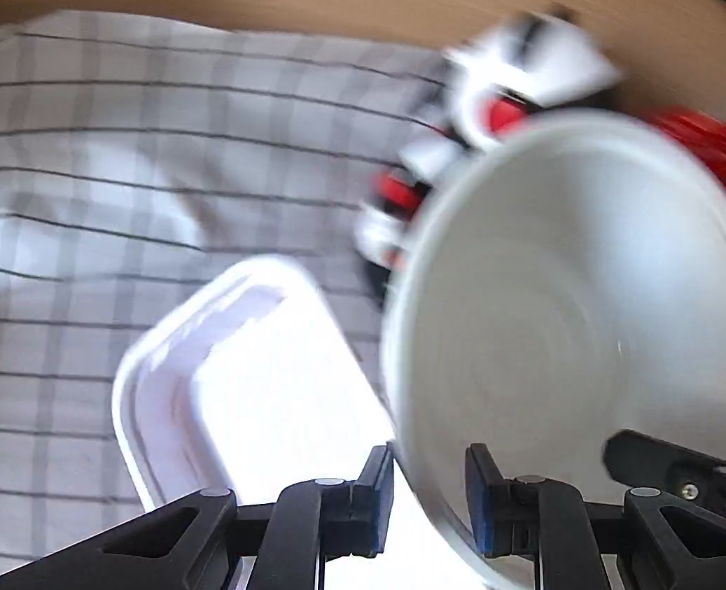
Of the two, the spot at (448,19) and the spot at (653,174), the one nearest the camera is the spot at (653,174).
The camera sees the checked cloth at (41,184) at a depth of 12 inches.
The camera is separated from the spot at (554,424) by 7 inches.
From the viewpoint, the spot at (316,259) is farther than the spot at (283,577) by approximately 14 inches.
